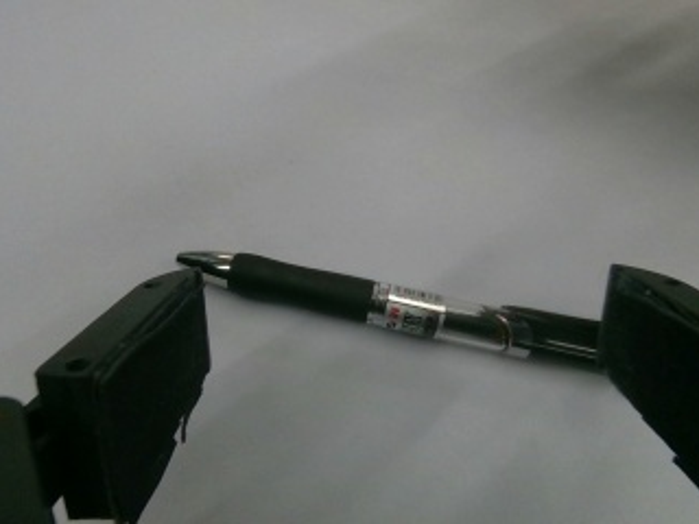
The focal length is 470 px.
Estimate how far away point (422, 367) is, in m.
0.126
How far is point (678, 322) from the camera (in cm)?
6.8
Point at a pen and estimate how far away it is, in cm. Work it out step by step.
Position in the image: (512, 330)
Endpoints: (383, 325), (391, 285)
Size in the image = sqrt((391 - 383)^2 + (325 - 285)^2) = 41 px
Physical size: about 1.1 cm
Distance = focal length * physical size / size in the image = 470 * 1.1 / 41 = 12.6 cm
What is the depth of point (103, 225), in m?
0.138
